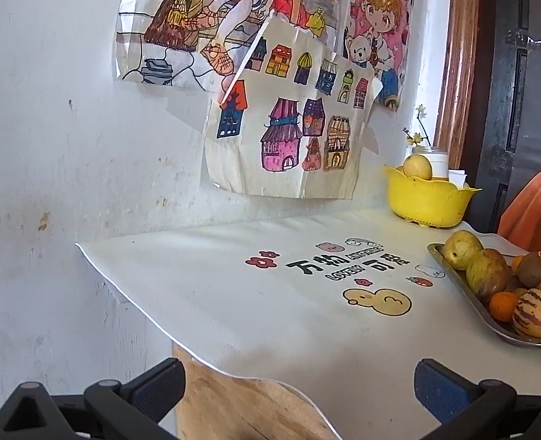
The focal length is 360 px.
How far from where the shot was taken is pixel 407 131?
0.75 meters

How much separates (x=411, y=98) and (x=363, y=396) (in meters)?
0.78

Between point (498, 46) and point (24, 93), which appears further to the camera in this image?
point (498, 46)

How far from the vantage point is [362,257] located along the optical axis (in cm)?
42.8

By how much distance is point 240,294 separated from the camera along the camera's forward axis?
28.7 cm

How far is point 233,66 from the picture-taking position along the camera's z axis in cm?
43.4

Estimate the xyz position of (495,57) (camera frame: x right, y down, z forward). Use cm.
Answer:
(63.5, -50.7, 82.6)

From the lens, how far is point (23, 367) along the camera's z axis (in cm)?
31.3

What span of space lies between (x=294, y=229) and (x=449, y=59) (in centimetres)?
61.0

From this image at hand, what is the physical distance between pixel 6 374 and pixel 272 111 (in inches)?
18.96

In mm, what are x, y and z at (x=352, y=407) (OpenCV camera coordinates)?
(43, 98, 168)

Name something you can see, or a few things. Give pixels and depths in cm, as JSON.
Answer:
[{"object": "white cloth", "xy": [276, 307], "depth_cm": 27.4}, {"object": "yellow basket", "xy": [428, 200], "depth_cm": 64.3}, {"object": "metal tray", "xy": [534, 341], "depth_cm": 22.3}, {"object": "yellow flower", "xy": [415, 139], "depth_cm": 73.4}, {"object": "kiwi", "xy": [538, 269], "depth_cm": 36.7}]

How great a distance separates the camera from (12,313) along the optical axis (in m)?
0.30

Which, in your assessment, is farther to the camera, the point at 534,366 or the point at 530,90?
the point at 530,90

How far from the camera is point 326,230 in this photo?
542 mm

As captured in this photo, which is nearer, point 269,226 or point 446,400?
point 446,400

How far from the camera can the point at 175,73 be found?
15.13 inches

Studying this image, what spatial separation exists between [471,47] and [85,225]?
86.2 cm
